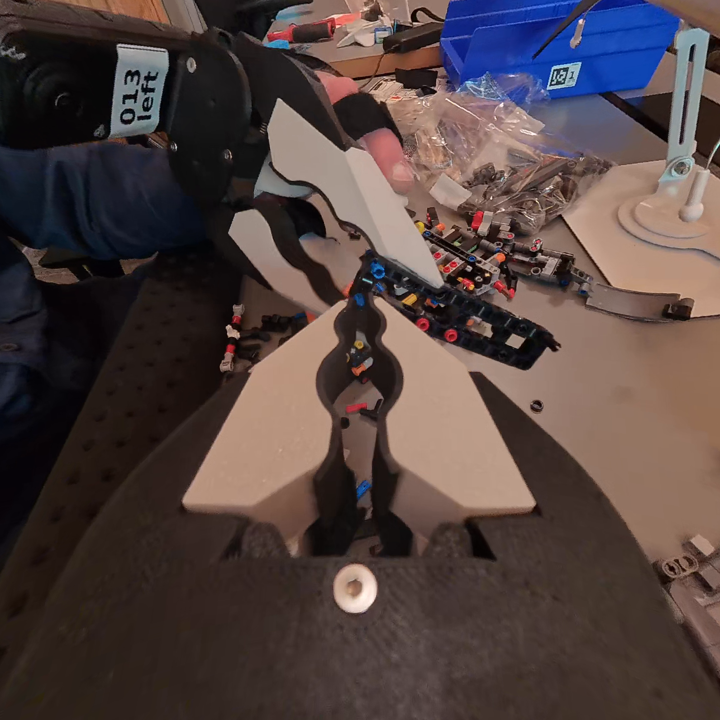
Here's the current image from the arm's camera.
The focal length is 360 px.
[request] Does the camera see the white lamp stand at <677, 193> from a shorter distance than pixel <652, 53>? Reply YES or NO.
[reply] YES
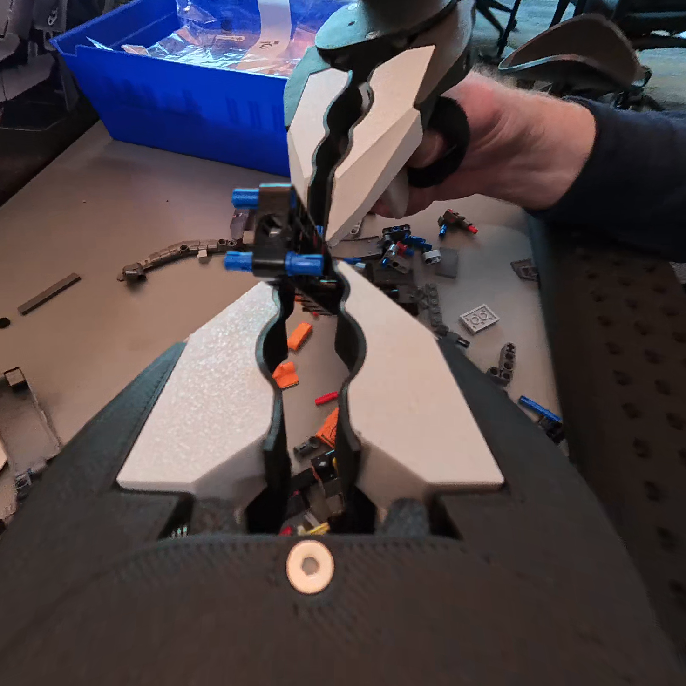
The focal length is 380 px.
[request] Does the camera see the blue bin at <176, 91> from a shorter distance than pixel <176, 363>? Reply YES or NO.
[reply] NO
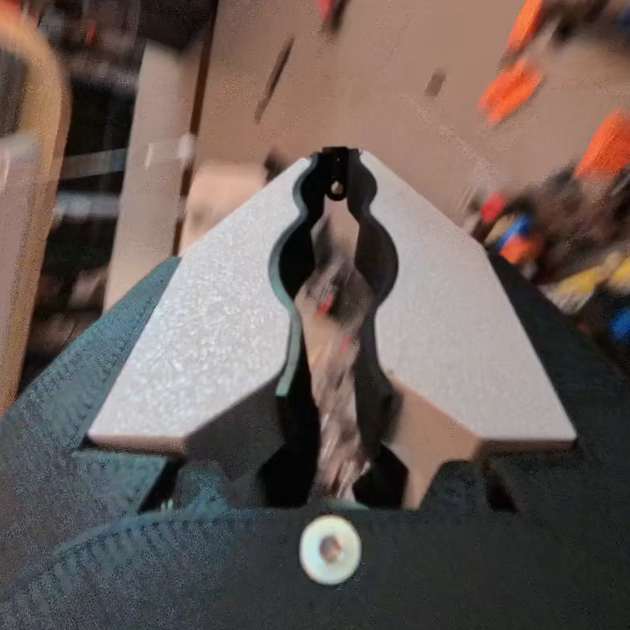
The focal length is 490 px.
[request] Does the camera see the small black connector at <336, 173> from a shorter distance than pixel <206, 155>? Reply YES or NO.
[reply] YES
